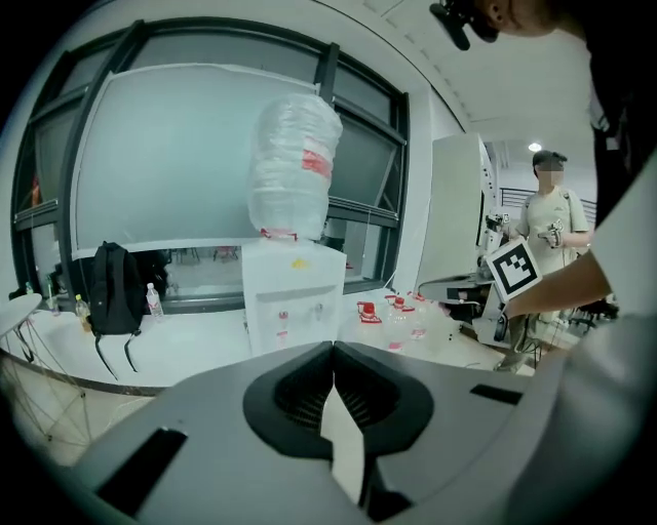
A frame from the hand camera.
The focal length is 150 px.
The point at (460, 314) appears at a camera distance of 23.2cm.
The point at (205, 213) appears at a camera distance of 72.9cm.
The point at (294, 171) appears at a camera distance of 36.1cm.
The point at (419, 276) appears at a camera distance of 126.0cm.
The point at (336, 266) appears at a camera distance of 46.1cm.
